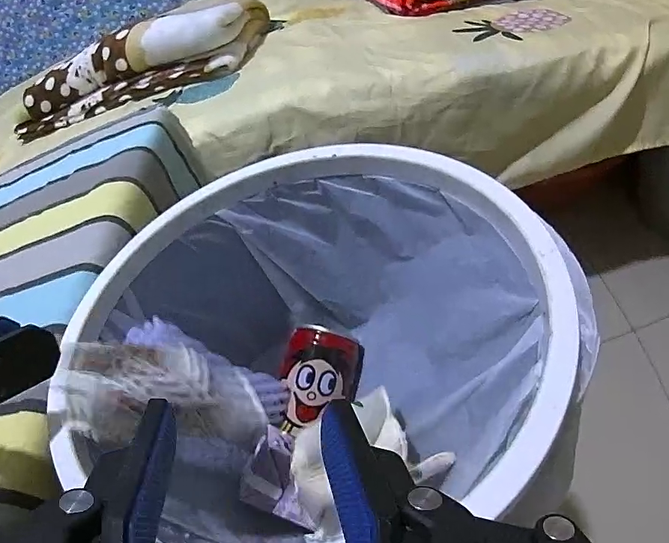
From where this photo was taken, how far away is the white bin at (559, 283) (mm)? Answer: 168mm
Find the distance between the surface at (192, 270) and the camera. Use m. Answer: 0.281m
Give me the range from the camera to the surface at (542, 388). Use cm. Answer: 14.1cm
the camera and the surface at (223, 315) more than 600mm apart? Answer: nope
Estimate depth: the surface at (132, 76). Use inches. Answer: 27.8in
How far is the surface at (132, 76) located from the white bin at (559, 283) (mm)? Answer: 773mm
